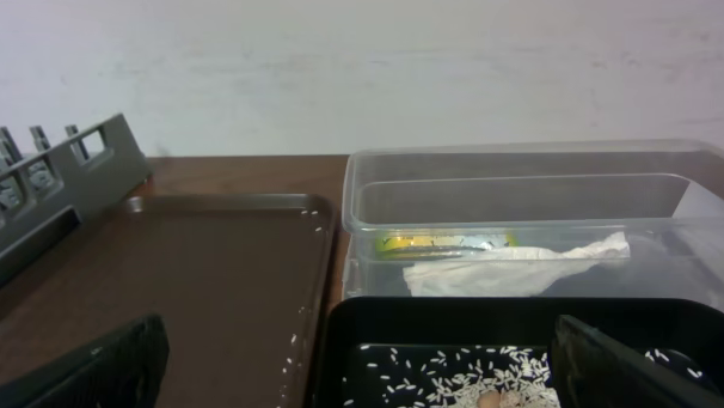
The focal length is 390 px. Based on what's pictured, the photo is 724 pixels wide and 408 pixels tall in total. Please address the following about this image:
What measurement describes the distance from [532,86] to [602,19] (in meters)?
0.111

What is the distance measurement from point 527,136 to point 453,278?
35.8 cm

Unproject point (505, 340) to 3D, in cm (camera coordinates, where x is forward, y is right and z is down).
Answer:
(28.9, 10.7, 10.1)

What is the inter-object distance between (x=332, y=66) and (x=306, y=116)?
3.39 inches

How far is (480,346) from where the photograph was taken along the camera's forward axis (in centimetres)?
29.0

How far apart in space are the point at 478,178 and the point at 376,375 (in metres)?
0.201

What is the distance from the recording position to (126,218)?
1.550ft

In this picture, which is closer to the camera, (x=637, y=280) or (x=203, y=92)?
(x=637, y=280)

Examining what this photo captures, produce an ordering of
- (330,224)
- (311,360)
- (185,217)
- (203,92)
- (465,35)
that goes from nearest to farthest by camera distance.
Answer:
(311,360)
(330,224)
(185,217)
(465,35)
(203,92)

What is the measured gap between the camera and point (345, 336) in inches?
11.26

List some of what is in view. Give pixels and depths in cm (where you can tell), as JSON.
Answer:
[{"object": "black tray", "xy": [368, 318], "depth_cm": 28.8}, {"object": "clear tub", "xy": [368, 183]}, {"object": "green-yellow wrapper", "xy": [439, 243], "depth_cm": 35.6}, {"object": "dark brown serving tray", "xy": [189, 280], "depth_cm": 36.8}, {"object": "white napkin", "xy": [513, 271], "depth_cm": 30.8}]

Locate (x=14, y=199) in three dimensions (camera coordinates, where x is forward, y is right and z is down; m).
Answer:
(0.382, -0.354, -0.005)

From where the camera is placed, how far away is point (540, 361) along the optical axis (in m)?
0.278

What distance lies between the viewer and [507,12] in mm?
506

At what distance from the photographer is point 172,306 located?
33.8 centimetres

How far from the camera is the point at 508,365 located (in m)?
0.275

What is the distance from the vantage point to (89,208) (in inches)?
18.37

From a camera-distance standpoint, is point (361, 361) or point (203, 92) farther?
point (203, 92)
